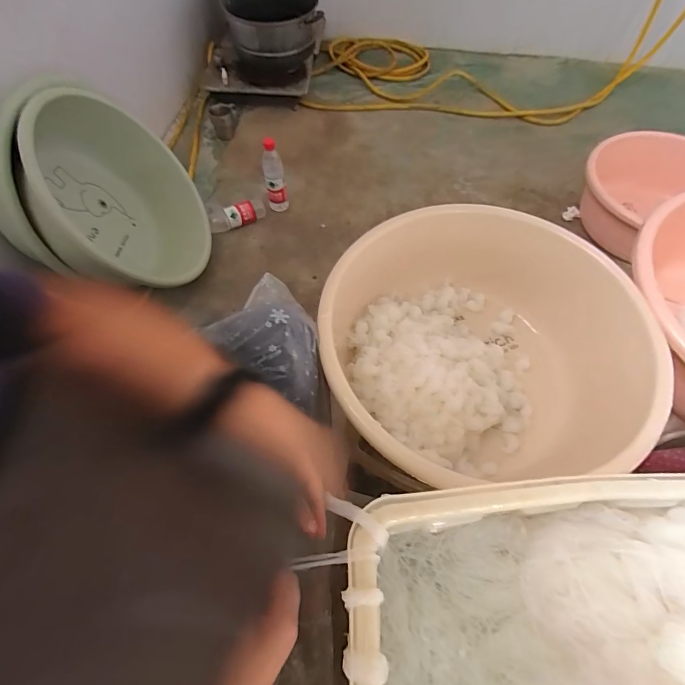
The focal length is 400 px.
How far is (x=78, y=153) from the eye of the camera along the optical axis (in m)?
0.980

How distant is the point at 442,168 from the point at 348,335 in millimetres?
1004

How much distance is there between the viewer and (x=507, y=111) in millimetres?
1573

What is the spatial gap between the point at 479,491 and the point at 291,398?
241 mm

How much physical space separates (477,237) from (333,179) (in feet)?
2.820

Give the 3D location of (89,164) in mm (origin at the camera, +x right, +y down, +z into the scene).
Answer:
(-634, -446, 999)

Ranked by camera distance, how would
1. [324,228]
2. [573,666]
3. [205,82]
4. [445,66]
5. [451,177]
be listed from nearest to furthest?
[573,666] → [324,228] → [451,177] → [205,82] → [445,66]

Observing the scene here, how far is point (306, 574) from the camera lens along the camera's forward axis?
2.017 ft

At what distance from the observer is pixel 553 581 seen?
1.378 ft

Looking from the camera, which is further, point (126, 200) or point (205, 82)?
point (205, 82)

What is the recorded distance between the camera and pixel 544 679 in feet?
1.269

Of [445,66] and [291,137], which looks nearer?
[291,137]

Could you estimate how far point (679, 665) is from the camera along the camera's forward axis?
0.346 metres

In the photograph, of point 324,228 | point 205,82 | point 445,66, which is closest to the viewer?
point 324,228

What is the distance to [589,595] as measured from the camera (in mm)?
402

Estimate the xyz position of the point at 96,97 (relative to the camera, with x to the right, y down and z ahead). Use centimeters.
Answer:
(-57.9, -57.5, 94.4)

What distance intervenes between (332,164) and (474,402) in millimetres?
1111

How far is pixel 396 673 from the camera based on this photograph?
1.277ft

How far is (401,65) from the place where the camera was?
1756 millimetres

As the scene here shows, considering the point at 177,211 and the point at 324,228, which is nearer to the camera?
the point at 177,211

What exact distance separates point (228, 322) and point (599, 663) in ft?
1.782

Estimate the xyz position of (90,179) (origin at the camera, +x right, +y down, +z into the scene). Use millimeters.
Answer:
(-640, -414, 1012)

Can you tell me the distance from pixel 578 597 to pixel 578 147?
4.468 feet
